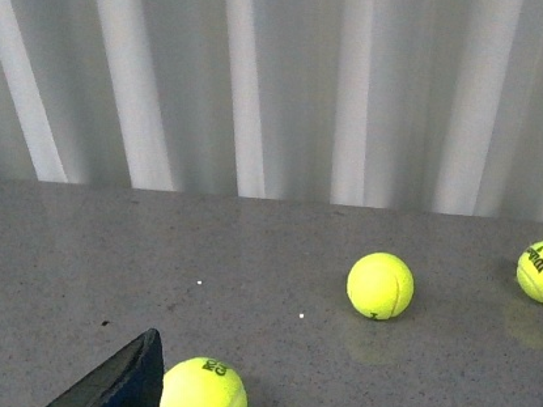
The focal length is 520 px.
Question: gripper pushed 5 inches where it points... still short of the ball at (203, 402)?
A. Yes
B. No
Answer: A.

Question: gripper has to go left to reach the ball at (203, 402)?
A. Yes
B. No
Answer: A.

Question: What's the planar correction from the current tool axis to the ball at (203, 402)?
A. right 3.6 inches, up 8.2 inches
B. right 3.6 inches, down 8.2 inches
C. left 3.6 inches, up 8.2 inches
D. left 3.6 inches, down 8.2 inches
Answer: D.

